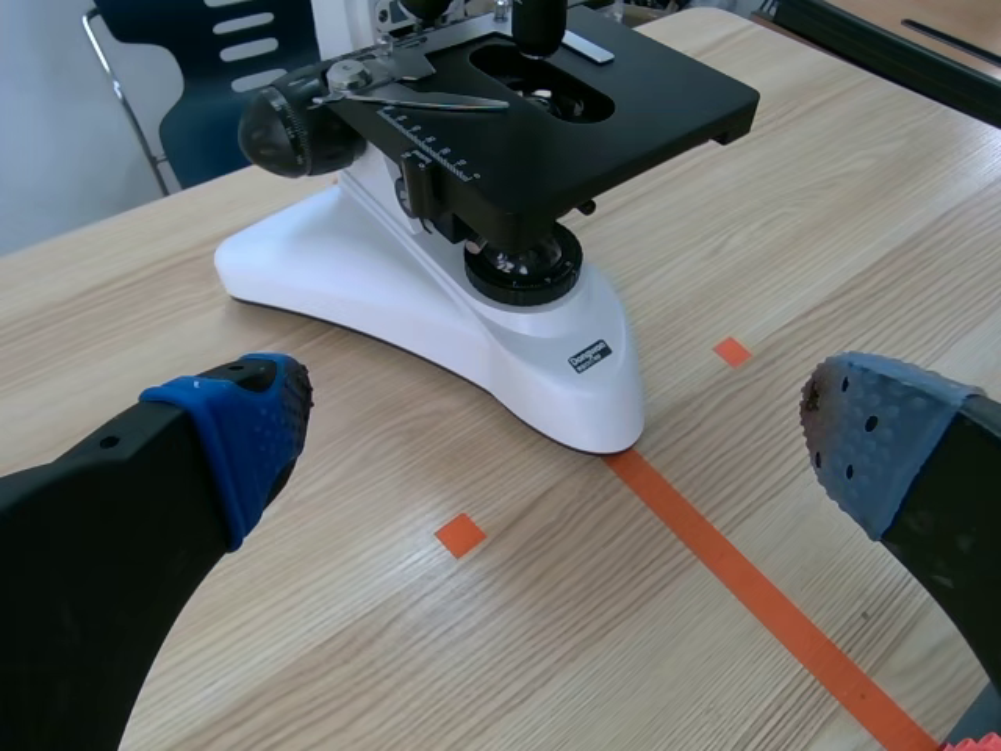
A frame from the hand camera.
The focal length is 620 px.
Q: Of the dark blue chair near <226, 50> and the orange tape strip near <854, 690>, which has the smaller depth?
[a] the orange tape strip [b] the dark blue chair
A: [a] the orange tape strip
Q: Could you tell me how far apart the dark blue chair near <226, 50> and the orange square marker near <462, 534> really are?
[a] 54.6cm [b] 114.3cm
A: [b] 114.3cm
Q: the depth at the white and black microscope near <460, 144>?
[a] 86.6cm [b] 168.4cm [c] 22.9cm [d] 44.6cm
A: [c] 22.9cm
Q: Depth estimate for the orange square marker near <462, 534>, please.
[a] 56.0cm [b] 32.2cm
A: [b] 32.2cm
